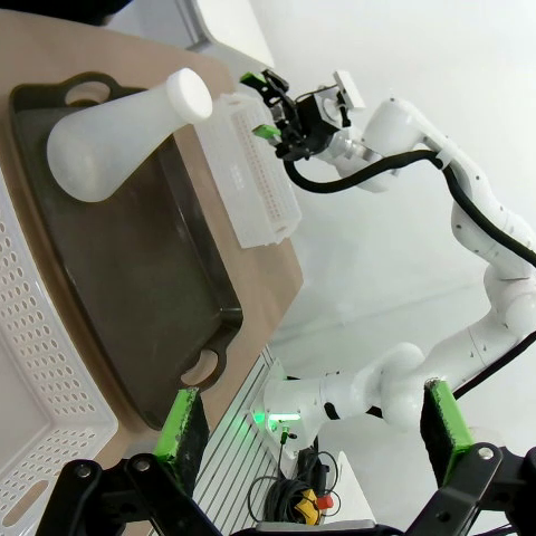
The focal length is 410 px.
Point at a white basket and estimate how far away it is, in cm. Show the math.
Pixel: (249, 175)
Opposite edges: (223, 95), (277, 243)
Span in pixels = √((277 − 223)² + (243 − 95)²) = 158 px
True span ≈ 28.1 cm
Distance = focal length × true span / span in pixels = 410 × 28.1 / 158 = 72.9 cm
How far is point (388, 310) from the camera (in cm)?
192.0
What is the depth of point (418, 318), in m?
1.890
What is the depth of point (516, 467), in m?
0.087
